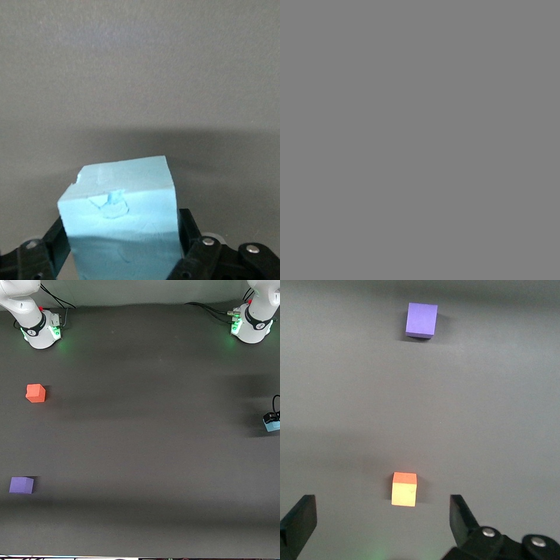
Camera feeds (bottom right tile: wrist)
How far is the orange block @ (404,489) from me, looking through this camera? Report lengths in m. 0.57 m
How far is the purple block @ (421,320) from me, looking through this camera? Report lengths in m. 0.48 m
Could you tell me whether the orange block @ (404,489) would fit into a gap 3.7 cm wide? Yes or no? no
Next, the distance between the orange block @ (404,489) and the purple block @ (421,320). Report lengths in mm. 394 mm
